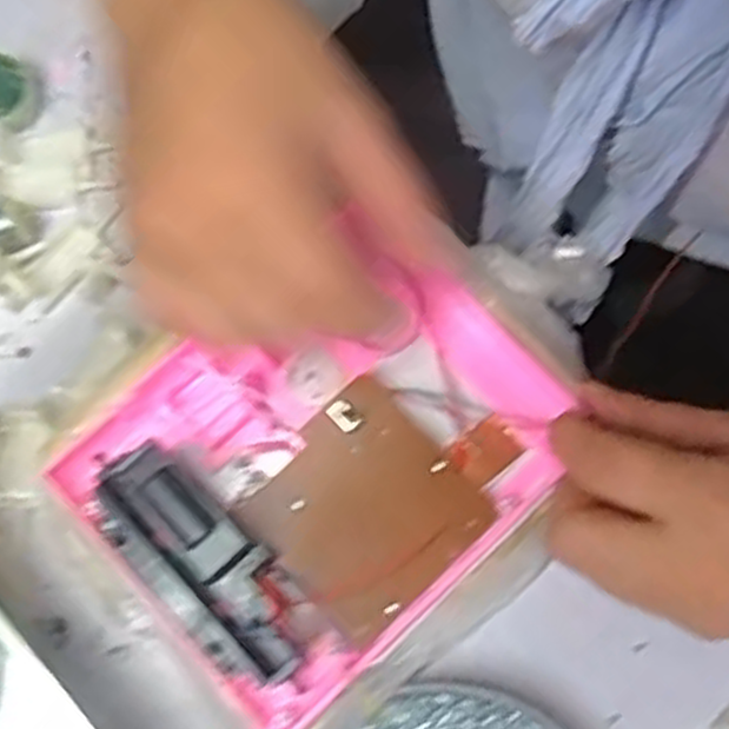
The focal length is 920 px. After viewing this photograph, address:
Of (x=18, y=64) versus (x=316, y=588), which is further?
(x=18, y=64)

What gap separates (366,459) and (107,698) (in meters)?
0.14

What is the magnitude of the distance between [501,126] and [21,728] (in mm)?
318

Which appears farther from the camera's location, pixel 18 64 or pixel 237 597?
pixel 18 64

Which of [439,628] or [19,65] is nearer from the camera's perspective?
[439,628]

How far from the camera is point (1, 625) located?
35.7cm

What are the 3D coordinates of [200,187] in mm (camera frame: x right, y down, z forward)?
(-45, -49, 256)

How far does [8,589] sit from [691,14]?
0.32 meters

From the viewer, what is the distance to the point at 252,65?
0.25 m

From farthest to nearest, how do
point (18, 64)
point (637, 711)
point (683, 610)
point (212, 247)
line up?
point (18, 64), point (637, 711), point (683, 610), point (212, 247)

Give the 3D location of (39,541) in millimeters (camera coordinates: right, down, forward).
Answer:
(-131, 71, 372)

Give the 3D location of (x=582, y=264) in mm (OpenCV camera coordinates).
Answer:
(85, -39, 357)

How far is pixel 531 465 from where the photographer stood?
35.0 cm

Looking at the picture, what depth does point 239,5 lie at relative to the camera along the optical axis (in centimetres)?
25.8

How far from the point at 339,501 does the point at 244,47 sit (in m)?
0.16

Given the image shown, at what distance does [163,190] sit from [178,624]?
0.15m

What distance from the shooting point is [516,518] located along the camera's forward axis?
0.34m

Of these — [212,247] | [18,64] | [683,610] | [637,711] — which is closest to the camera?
[212,247]

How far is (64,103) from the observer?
0.42 metres

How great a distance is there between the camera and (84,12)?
16.84 inches

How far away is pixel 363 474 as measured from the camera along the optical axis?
342 mm

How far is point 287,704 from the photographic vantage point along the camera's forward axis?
0.32 m

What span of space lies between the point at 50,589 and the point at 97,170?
179 mm
